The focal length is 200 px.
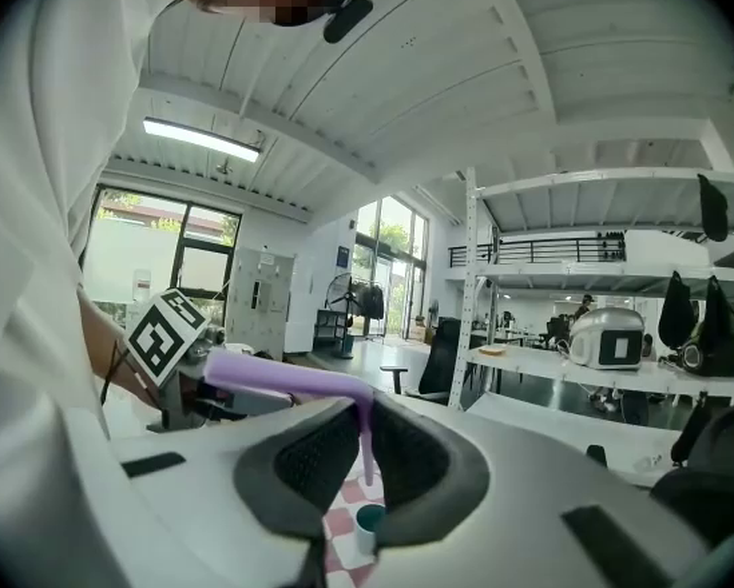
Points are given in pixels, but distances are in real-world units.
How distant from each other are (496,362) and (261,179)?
11.120 feet

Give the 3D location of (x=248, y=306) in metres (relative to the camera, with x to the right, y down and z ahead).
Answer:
(-1.746, 0.182, 2.703)

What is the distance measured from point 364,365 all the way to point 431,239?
4.602m

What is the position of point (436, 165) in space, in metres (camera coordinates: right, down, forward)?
(0.675, -1.261, 1.717)

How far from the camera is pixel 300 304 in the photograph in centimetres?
327.8

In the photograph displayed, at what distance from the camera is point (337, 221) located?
4.032 metres

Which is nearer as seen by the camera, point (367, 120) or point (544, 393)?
point (367, 120)

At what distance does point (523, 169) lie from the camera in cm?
371.5

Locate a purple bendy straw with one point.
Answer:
[289,378]

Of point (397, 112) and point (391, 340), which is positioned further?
point (391, 340)

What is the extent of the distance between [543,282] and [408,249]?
15.805ft

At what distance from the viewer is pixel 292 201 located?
10.428 feet

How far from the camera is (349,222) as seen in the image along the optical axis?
422.2 cm

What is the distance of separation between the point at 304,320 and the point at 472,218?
2.986m

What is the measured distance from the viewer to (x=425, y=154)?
1728 mm

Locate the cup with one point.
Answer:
(368, 527)

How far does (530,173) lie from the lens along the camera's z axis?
3771 mm

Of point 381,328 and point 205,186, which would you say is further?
point 381,328

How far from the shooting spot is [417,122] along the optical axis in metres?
1.434
